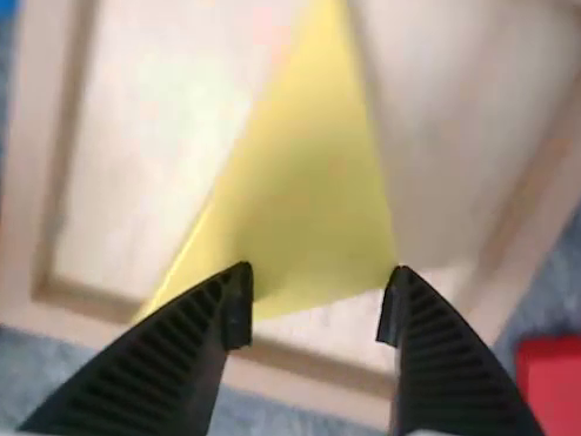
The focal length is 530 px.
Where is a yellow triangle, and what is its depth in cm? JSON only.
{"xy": [306, 183], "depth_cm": 11.9}
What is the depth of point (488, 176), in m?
0.120
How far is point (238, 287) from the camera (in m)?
0.112
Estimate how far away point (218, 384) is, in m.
0.109
